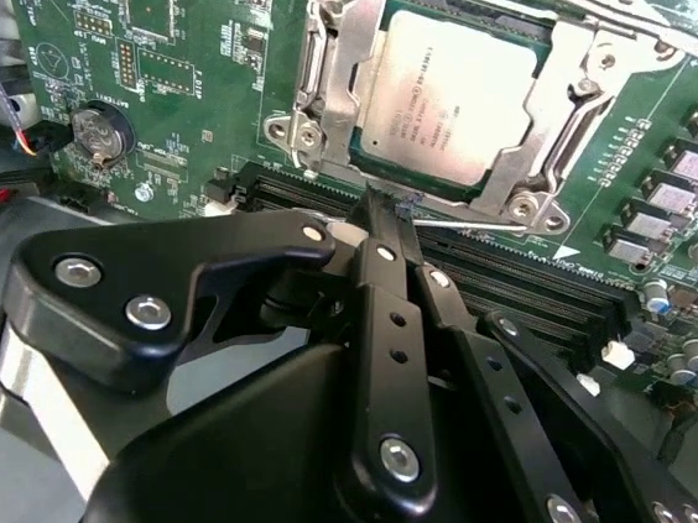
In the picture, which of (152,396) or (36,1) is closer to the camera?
(152,396)

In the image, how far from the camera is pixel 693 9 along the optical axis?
11.0cm

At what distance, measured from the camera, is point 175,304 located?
7.5 cm

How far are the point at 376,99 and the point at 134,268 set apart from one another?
0.284ft

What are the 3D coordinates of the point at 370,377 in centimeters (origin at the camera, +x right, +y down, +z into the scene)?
(0.3, 1.7, 7.4)

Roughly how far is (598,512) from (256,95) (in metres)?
0.139

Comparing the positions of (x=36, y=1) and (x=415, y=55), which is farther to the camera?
(x=36, y=1)

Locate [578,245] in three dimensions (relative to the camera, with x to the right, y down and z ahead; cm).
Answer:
(7.5, -0.5, 15.9)

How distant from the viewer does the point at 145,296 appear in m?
0.074

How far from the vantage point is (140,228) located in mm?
86

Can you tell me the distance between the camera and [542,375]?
106 millimetres

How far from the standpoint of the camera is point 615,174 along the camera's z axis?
0.140 meters

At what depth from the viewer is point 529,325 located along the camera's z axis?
0.184 metres

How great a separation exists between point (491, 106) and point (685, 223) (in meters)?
0.069

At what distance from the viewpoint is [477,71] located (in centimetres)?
12.5

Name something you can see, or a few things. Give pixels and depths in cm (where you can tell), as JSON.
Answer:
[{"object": "cpu cover", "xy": [345, 79], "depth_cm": 13.6}, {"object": "thin metal lever wire", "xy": [482, 225]}, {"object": "green motherboard", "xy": [198, 30], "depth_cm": 14.6}, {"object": "coin battery", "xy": [102, 132], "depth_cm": 17.4}]

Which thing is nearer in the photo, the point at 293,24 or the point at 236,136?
the point at 293,24

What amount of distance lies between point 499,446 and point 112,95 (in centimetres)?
16.7
